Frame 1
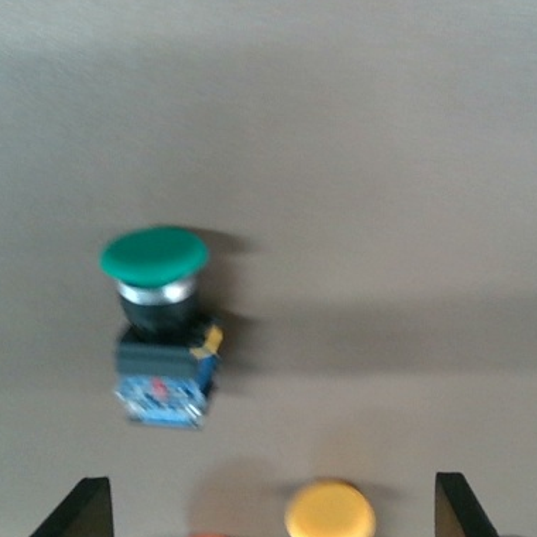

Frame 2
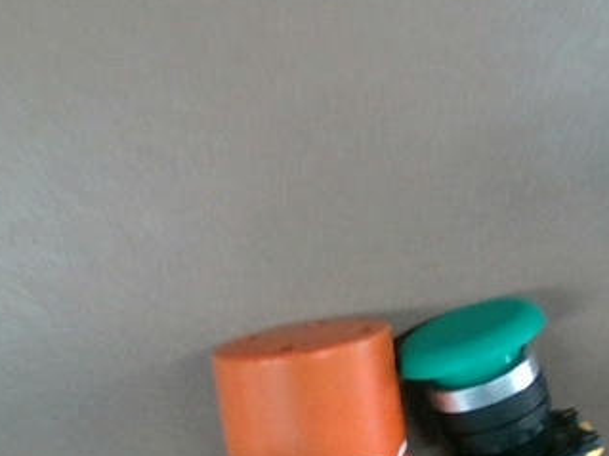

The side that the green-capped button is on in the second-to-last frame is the left.
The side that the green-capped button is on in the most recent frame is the right.
